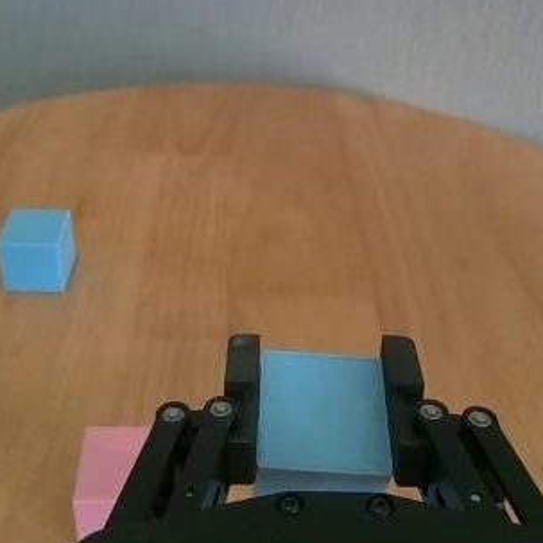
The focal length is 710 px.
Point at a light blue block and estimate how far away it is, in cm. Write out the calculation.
Pixel: (36, 253)
Edges: (36, 208), (36, 293)
Apparent size = 293 - 208 = 85 px
Actual size ≈ 4.3 cm
Depth = focal length * actual size / apparent size = 710 * 4.3 / 85 = 35.9 cm
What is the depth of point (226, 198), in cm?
43.8
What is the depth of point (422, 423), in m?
0.140
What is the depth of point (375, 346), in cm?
34.0
